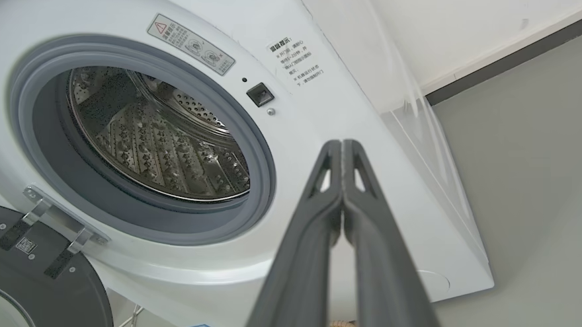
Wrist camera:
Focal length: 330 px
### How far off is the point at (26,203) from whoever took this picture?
0.553 m

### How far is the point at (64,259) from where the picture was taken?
0.548 m

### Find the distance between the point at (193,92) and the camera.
0.363 m

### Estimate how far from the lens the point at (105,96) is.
0.745 m

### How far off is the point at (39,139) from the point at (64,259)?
0.193 m

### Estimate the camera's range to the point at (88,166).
0.564 m

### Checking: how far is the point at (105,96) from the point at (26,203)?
0.282 m

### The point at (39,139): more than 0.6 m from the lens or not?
nope

